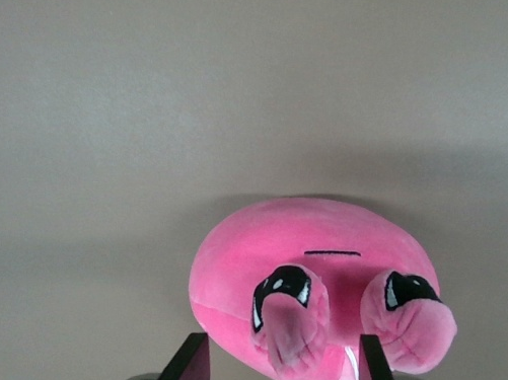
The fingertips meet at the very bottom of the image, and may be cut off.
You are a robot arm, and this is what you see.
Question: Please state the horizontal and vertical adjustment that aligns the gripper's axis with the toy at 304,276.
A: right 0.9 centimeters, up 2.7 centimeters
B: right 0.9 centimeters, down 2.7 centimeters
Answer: A: right 0.9 centimeters, up 2.7 centimeters

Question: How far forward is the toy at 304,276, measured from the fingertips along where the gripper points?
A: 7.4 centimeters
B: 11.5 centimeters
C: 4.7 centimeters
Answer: C: 4.7 centimeters

